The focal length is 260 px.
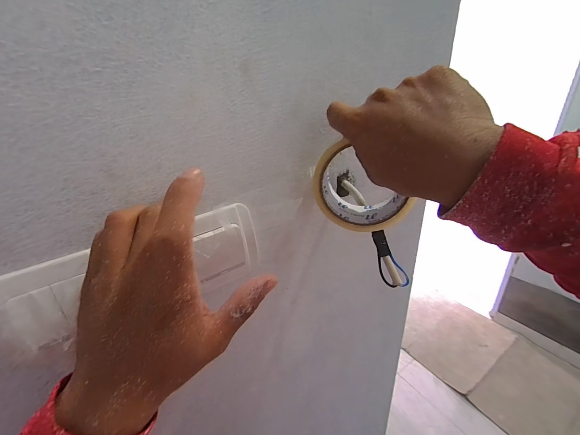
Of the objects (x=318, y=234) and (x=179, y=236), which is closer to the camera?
(x=179, y=236)

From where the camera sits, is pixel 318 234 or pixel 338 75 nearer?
pixel 338 75

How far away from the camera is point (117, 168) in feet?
0.626

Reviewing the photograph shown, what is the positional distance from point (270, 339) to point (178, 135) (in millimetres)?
266

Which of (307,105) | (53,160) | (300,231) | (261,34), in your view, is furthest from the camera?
(300,231)

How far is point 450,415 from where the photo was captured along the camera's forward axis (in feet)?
4.849

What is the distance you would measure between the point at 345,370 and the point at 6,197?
0.521 m

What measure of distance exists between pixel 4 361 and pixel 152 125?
20.4 cm

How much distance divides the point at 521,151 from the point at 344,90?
17.2 cm

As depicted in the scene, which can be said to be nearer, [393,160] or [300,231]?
[393,160]

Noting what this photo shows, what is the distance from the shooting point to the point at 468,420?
145.7 cm

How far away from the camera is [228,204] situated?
0.807ft

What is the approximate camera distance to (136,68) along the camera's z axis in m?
0.175

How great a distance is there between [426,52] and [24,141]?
384 mm

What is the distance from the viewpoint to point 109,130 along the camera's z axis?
0.180m

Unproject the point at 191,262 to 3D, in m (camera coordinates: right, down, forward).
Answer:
(-0.057, 0.026, 0.155)

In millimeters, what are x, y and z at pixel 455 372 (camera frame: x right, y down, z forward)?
(1028, 964, 1646)

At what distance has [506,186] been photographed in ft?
0.483

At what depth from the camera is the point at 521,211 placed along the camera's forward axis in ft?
0.479

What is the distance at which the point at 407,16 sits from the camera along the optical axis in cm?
27.9

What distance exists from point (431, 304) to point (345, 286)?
2130 mm

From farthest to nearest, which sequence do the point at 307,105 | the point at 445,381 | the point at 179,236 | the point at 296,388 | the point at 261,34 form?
the point at 445,381 → the point at 296,388 → the point at 307,105 → the point at 261,34 → the point at 179,236

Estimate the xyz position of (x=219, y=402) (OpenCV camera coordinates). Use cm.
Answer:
(-8.9, 23.3, 33.3)
